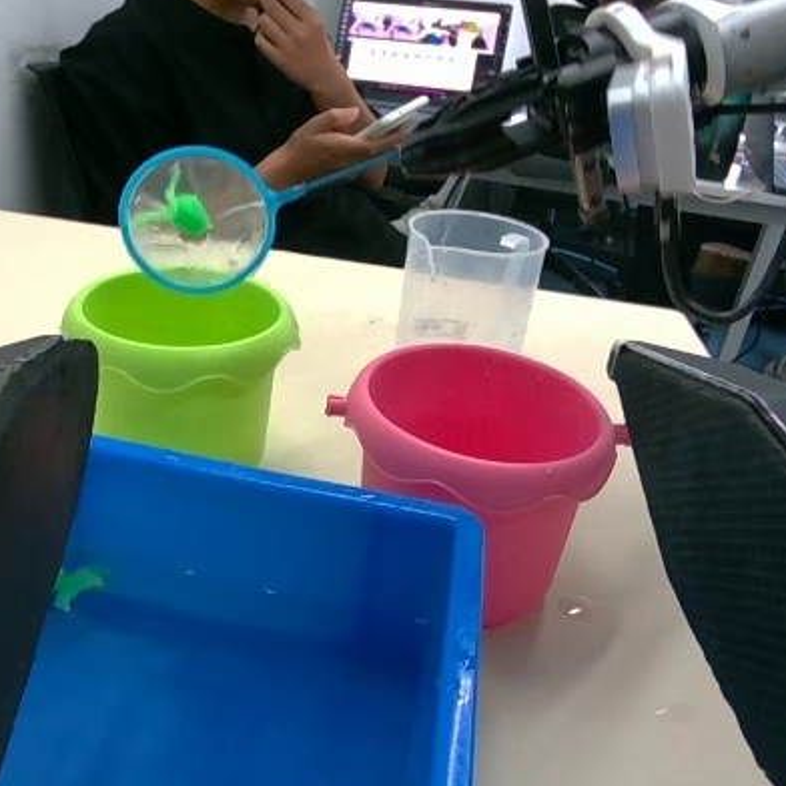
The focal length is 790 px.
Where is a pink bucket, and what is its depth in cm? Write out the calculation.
Position in the image: (488, 432)
Edges: (399, 349), (565, 540)
Apparent size = sqrt((565 - 399)^2 + (540 - 349)^2) = 253 px
Real size ≈ 10.2 cm
Depth = focal length * real size / apparent size = 790 * 10.2 / 253 = 31.8 cm
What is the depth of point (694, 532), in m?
0.08
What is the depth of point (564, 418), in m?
0.33
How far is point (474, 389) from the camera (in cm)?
34.6
